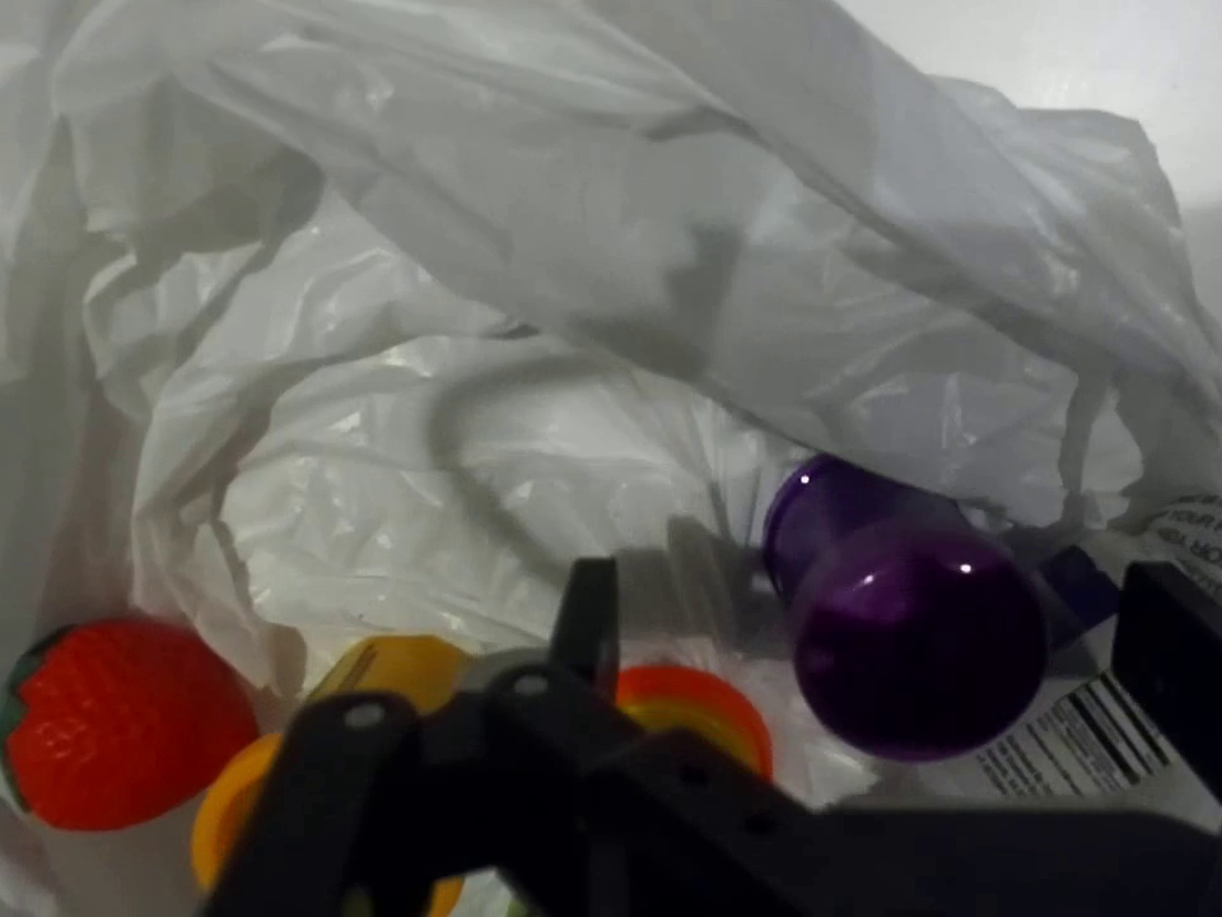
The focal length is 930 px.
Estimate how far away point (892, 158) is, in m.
0.147
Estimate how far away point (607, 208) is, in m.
0.156
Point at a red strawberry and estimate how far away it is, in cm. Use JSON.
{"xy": [125, 724], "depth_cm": 18.8}
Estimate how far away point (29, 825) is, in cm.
19.2
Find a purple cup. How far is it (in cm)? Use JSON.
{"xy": [920, 650], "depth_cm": 16.2}
